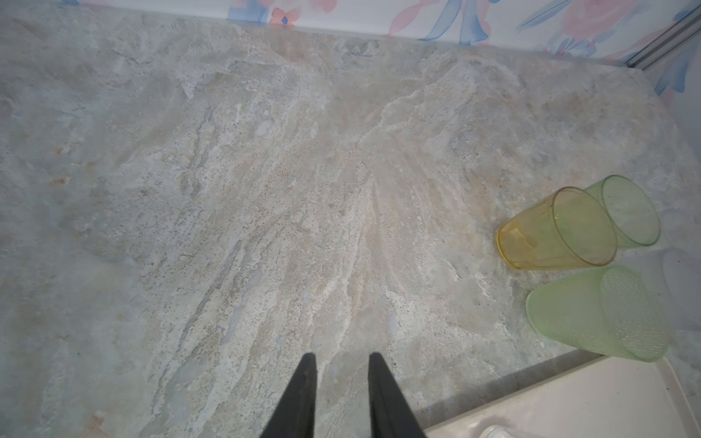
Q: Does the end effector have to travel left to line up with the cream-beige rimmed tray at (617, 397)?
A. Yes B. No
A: B
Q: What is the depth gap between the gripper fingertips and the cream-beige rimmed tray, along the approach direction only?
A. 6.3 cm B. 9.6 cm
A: B
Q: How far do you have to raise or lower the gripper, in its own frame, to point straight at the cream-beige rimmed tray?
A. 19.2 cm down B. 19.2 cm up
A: A
